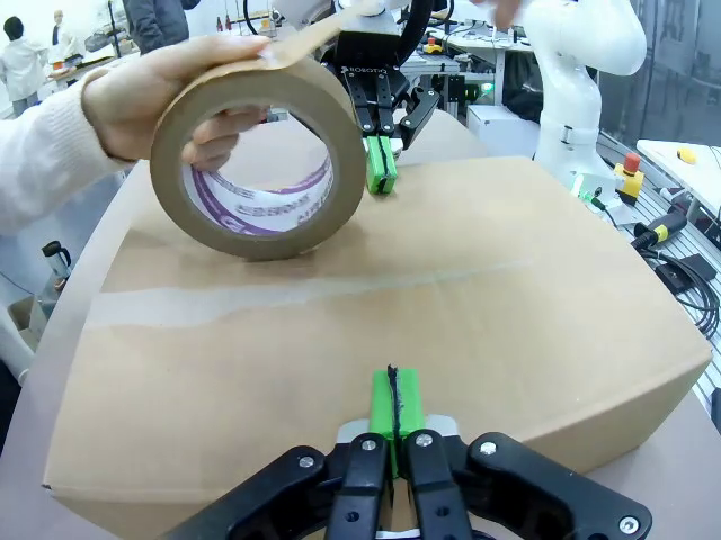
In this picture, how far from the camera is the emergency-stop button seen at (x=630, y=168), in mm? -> 728 mm
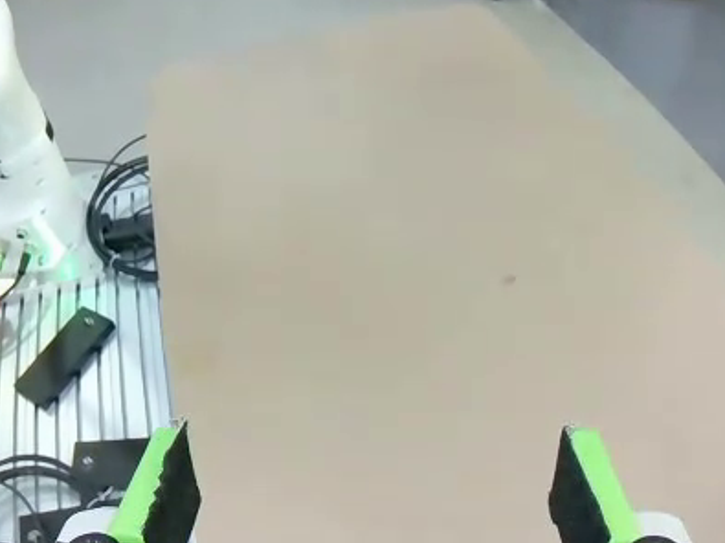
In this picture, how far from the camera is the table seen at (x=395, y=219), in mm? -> 747 mm
